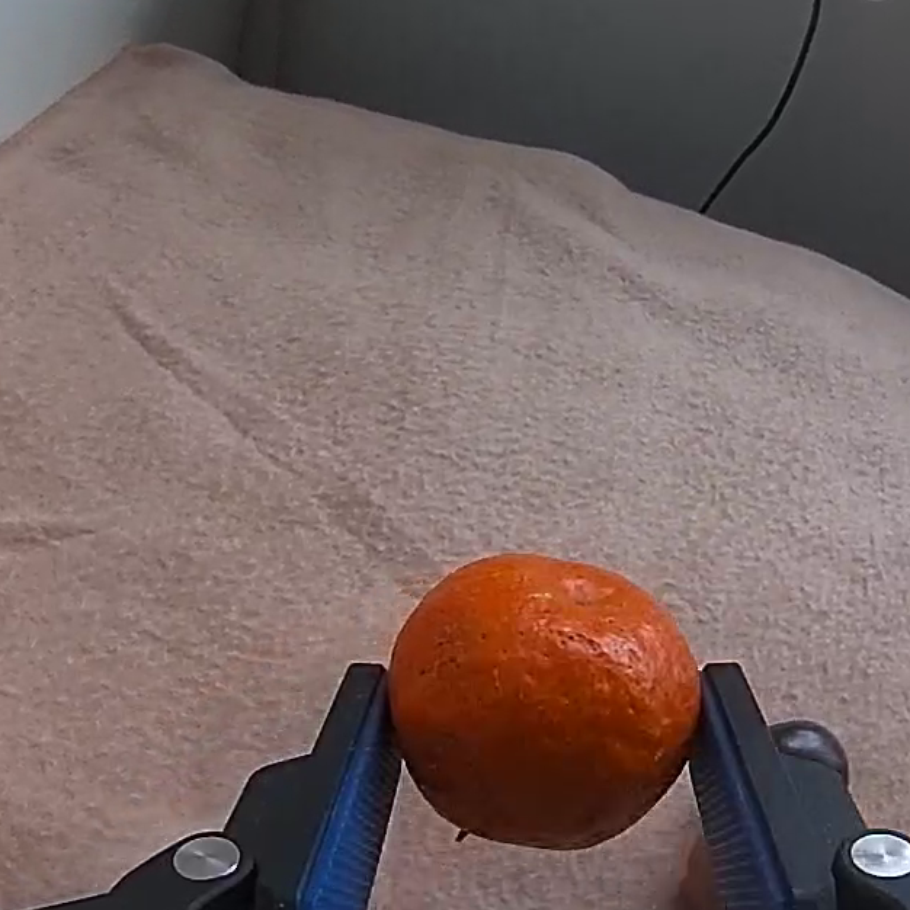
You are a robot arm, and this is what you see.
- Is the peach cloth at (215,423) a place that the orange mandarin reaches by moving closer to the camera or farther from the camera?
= farther
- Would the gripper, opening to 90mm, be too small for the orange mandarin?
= No.
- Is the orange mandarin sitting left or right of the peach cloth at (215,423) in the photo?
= right
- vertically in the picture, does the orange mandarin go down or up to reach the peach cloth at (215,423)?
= up
